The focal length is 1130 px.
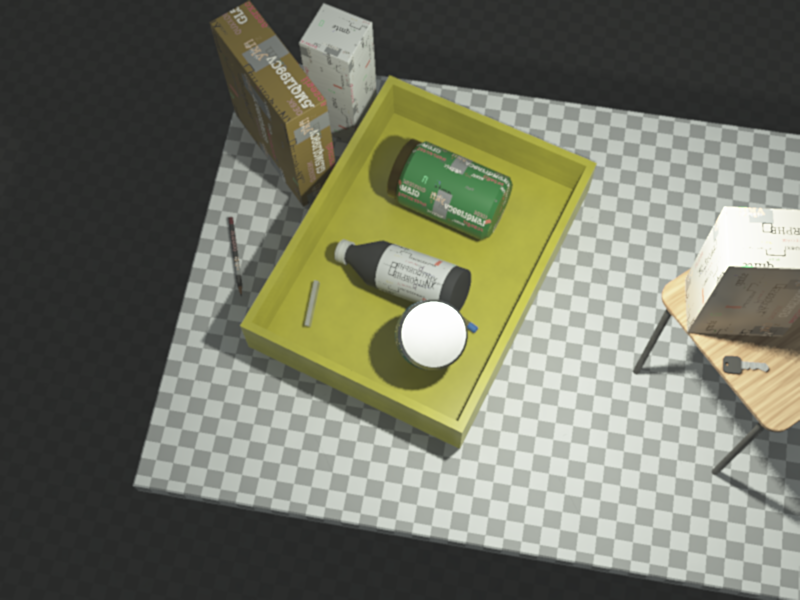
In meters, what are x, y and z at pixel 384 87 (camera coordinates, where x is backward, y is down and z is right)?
(-1.500, -0.282, -0.021)

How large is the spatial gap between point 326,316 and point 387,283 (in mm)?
98

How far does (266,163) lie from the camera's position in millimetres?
1545

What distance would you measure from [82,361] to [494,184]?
42.15 inches

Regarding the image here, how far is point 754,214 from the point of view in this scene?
1.045 metres

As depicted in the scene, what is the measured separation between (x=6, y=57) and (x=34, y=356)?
69.8cm

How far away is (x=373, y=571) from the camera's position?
200.3 cm

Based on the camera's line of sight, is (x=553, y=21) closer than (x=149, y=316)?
No

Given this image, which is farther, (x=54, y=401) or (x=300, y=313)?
(x=54, y=401)

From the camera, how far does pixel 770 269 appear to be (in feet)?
3.374

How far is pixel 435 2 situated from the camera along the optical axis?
2.465m

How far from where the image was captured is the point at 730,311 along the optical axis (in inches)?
44.31

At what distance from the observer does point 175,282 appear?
222.3 cm

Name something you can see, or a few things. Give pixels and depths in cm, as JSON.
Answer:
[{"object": "box", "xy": [275, 101], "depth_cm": 133.1}]

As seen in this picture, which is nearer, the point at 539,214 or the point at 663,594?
the point at 539,214

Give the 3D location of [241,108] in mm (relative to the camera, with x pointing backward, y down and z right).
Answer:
(-1509, -256, -212)

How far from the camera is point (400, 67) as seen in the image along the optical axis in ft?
7.885

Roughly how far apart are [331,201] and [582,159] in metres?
0.329
